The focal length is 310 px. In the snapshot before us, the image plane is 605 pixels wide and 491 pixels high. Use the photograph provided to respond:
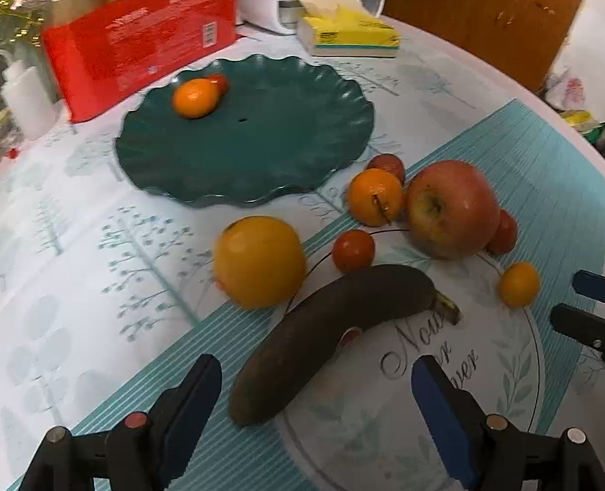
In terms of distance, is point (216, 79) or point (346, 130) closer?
point (346, 130)

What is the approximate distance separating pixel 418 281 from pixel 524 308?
0.108 meters

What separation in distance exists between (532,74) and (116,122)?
1933 mm

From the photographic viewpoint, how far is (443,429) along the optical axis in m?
0.072

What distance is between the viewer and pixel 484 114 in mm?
338

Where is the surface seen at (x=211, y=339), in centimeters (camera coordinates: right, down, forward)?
(-5.5, 5.5, 17.1)

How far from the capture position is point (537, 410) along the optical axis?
14.5cm

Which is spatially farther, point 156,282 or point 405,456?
point 156,282

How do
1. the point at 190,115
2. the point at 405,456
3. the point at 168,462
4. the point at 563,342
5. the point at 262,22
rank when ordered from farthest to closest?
the point at 262,22, the point at 190,115, the point at 563,342, the point at 405,456, the point at 168,462

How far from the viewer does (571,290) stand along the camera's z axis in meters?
0.200

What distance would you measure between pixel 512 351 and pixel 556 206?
0.205m

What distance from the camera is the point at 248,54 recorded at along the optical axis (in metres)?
0.384

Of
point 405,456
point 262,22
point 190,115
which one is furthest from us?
point 262,22

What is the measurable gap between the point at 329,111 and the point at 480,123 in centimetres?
20.6

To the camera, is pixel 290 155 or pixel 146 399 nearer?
pixel 146 399

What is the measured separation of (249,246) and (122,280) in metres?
0.110

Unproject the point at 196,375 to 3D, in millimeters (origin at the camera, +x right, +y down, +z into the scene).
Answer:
(-36, 42, 90)

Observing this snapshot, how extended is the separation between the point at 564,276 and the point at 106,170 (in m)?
0.451

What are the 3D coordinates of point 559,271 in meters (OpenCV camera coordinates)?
(0.241, 0.016, 0.210)

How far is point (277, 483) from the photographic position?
0.417 ft

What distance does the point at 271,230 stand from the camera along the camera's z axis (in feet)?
0.521

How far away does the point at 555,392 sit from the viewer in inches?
5.96

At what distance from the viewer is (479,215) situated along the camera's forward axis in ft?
0.541
